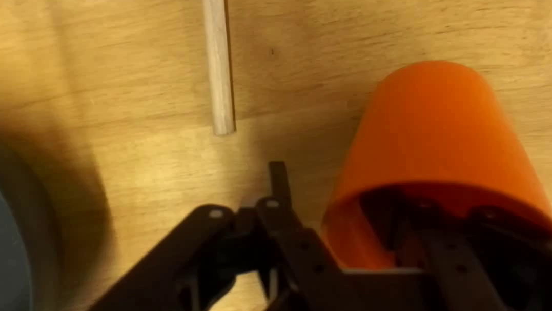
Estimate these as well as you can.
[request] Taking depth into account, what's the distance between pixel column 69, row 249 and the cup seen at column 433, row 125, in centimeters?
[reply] I get 20.9 centimeters.
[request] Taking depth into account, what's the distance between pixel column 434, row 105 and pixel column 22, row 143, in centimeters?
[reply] I get 21.9 centimeters.
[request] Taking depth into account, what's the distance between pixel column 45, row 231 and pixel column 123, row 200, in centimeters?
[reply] I get 4.9 centimeters.
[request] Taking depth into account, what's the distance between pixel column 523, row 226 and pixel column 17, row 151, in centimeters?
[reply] I get 24.5 centimeters.
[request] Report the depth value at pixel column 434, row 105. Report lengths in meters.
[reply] It's roughly 0.148 meters from the lens.
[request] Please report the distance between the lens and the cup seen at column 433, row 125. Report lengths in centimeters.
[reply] 13.8 centimeters from the camera.
